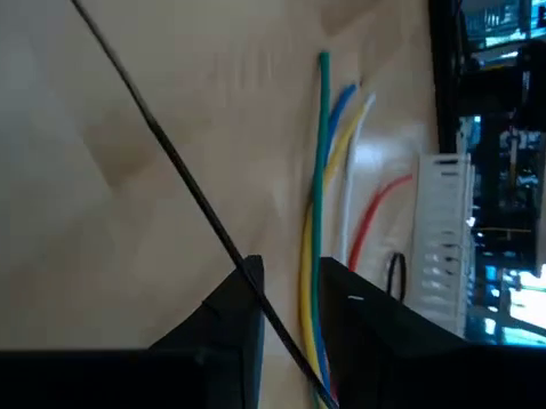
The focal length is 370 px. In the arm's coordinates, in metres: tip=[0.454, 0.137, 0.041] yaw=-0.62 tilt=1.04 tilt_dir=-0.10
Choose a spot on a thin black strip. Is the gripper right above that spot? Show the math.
Thin black strip: pixel (168, 146)
Where the gripper would land: (191, 262)
Offset right in the picture ≈ -0.015 m
Offset up in the picture ≈ 0.038 m
Picture right, in the arm's axes = (cos(yaw), sin(yaw)) = (cos(-0.62), sin(-0.62)) = (0.814, -0.581)
Picture up, in the arm's axes = (-sin(yaw), cos(yaw)) = (0.581, 0.814)
Move = offset right × picture right + offset up × picture up = -0.015 × (0.814, -0.581) + 0.038 × (0.581, 0.814) = (0.010, 0.040) m
Target = tip + move = (0.454, 0.137) + (0.010, 0.040) = (0.464, 0.177) m
Distance to move = √(0.010² + 0.040²) = 0.041 m
Lined up (within 0.02 m)? 0.041 ≥ 0.02, so no
